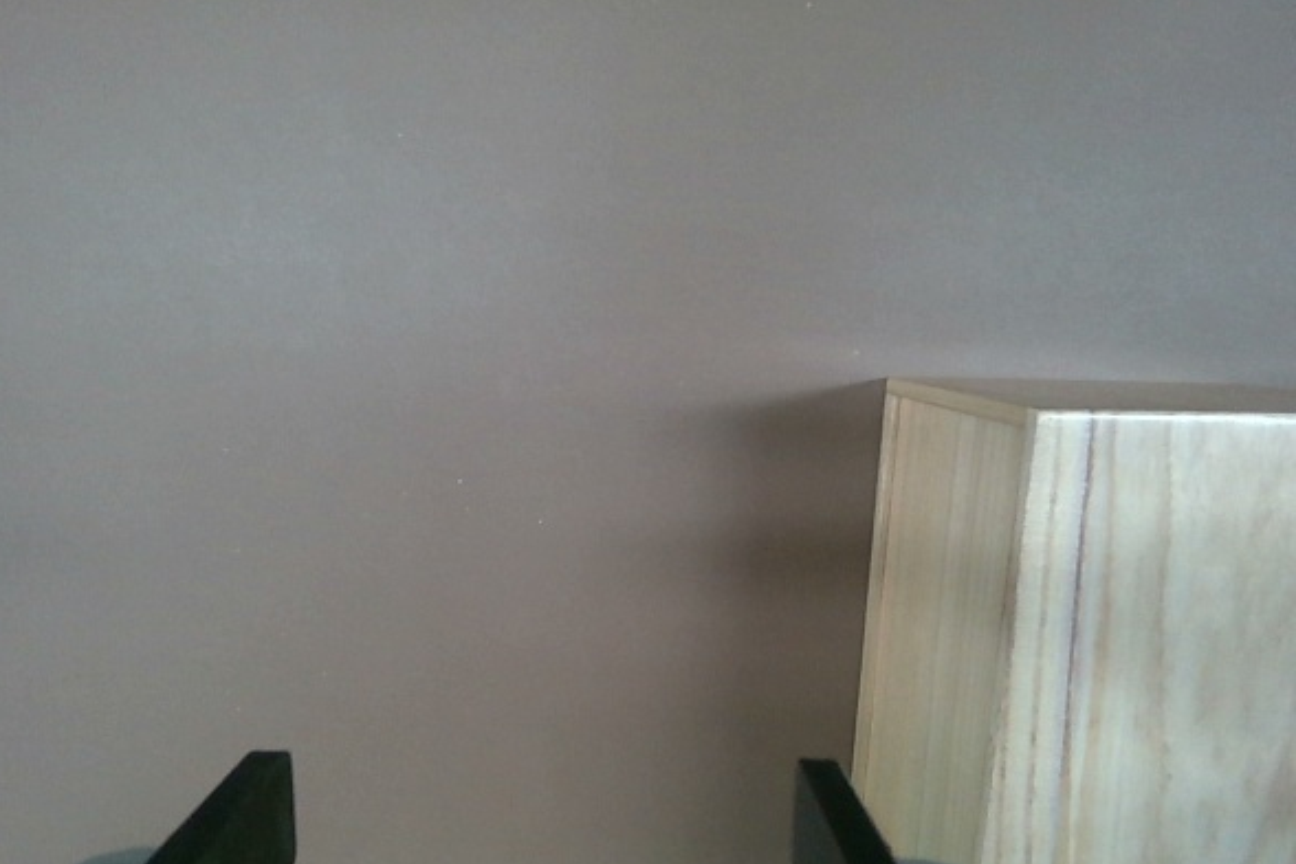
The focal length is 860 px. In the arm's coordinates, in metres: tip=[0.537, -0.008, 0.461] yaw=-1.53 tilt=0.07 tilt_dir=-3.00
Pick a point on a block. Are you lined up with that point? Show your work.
Block: pixel (1079, 713)
Where the gripper would land: (580, 473)
Error right in the picture ≈ 0.259 m
Error up in the picture ≈ -0.103 m
Picture right, in the arm's axes = (cos(yaw), sin(yaw)) = (cos(-1.53), sin(-1.53)) = (0.041, -0.999)
Picture up, in the arm's axes = (-sin(yaw), cos(yaw)) = (0.999, 0.041)
Move = error right * picture right + error up * picture up = 0.259 * (0.041, -0.999) + (-0.103) * (0.999, 0.041) = (-0.092, -0.263) m
Target = tip + move = (0.537, -0.008) + (-0.092, -0.263) = (0.445, -0.271) m
Distance to move = sqrt((-0.092)^2 + (-0.263)^2) = 0.279 m
Lined up (within 0.02 m)? 0.279 >= 0.02, so no
